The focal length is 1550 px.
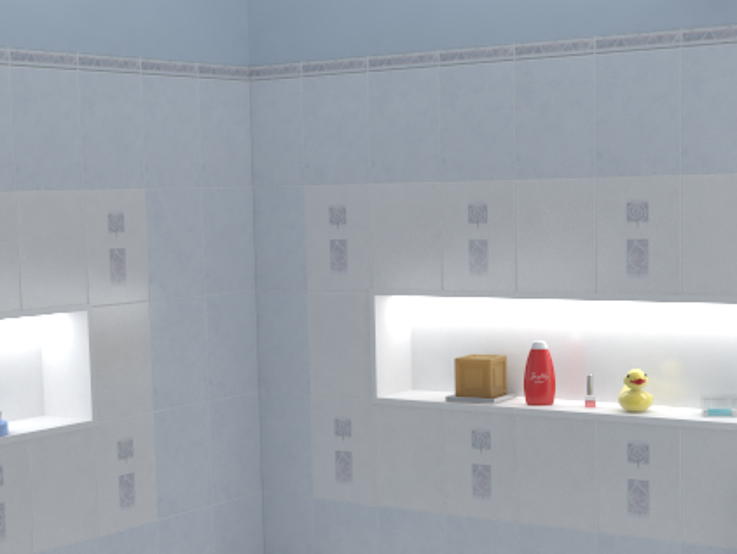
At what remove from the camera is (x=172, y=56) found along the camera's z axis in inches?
185

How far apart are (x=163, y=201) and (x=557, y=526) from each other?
1.52 meters

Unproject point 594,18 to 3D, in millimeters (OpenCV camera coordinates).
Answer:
(617, -704, 4290)

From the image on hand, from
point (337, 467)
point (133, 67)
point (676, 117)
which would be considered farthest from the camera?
point (337, 467)

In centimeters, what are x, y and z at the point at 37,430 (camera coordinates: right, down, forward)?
(-91, 42, 425)

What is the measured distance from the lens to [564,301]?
460 centimetres

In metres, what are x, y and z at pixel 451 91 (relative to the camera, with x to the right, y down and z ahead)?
(0.24, -0.54, 4.56)

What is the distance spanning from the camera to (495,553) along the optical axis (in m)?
4.57

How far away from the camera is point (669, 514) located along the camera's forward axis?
13.9ft

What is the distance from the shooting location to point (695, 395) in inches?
173

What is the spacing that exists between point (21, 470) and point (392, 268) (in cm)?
127

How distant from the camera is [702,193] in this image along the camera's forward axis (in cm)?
413

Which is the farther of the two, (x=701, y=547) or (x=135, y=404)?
(x=135, y=404)

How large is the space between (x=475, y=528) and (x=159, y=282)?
120 centimetres

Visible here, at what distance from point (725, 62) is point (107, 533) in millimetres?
2175

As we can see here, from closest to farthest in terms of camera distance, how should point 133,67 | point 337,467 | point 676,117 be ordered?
1. point 676,117
2. point 133,67
3. point 337,467

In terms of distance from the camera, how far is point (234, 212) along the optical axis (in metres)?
4.94

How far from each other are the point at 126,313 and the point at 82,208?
0.35 meters

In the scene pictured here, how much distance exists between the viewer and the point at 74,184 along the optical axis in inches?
172

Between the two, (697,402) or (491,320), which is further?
(491,320)

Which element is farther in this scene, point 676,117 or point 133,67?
point 133,67

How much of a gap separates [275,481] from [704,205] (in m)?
1.73

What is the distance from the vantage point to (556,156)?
438cm
